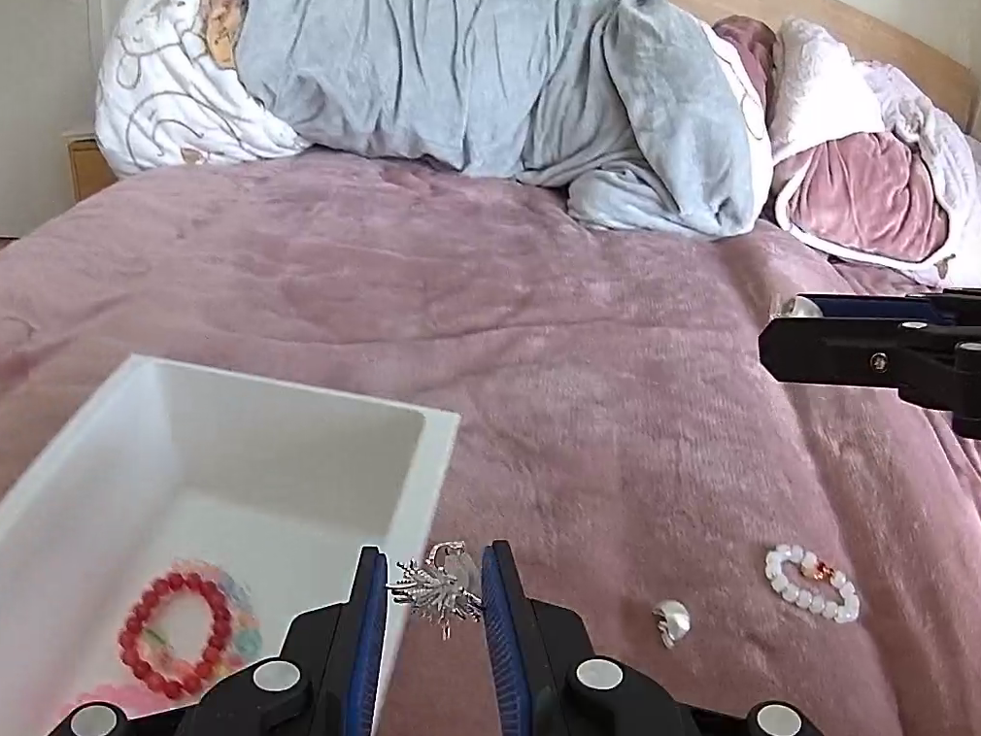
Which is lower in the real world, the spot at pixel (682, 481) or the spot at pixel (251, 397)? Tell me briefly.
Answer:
The spot at pixel (682, 481) is lower.
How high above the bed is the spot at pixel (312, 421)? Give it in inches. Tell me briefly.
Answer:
Its height is 3 inches.
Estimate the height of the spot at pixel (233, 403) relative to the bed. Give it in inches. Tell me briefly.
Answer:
It's 3 inches up.
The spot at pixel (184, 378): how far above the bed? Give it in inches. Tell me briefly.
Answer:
Its height is 4 inches.
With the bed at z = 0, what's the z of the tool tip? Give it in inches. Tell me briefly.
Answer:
The drop is 6 inches.
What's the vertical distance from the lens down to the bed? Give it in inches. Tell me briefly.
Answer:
The camera is at 11 inches.
